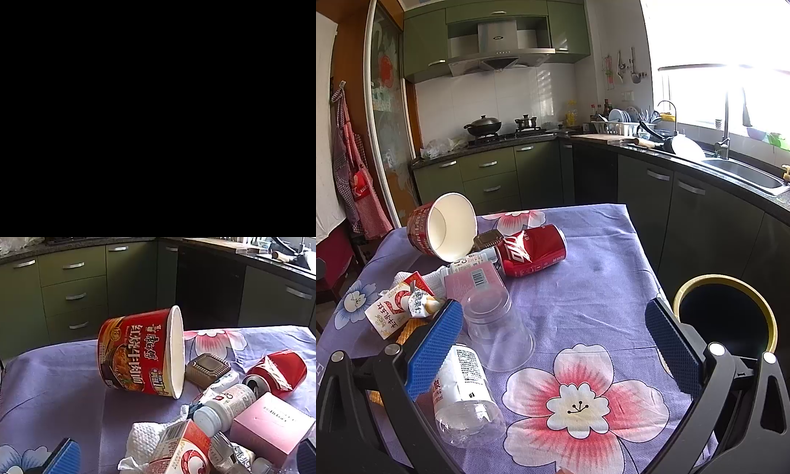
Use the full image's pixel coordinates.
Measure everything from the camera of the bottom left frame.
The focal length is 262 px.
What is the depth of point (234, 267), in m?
1.233
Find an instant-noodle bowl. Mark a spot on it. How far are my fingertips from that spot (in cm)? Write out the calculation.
Where the fingertips would meet: pixel (187, 437), depth ≈ 13.1 cm
Instant-noodle bowl: pixel (141, 356), depth ≈ 32.8 cm
Ahead = object depth − fingertip depth = 32.8 − 13.1 = 19.7 cm
Right of the fingertips ≈ -5.8 cm
Down from the fingertips ≈ -5.1 cm
Distance = √(ahead² + right² + down²) = √(19.7² + (-5.8)² + (-5.1)²) = 21.2 cm
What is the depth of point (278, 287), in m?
1.055
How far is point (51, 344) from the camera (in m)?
1.681
